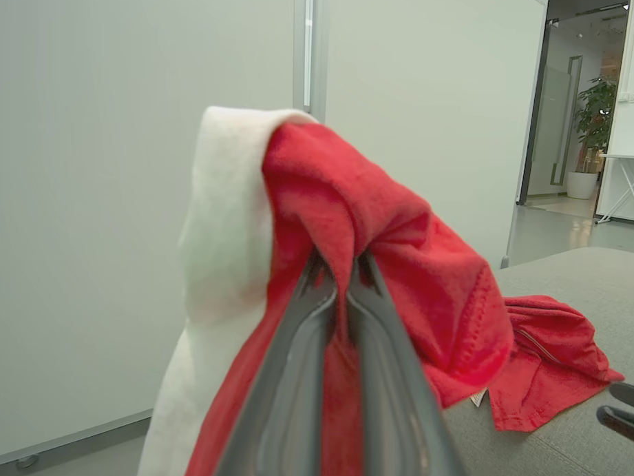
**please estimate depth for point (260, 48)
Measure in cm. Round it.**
70 centimeters

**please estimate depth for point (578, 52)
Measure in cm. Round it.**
396 centimeters

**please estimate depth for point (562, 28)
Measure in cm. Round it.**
376 centimeters

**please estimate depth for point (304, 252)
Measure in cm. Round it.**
9 centimeters

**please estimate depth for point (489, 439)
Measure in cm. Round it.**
43 centimeters

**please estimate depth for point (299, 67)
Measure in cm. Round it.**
76 centimeters

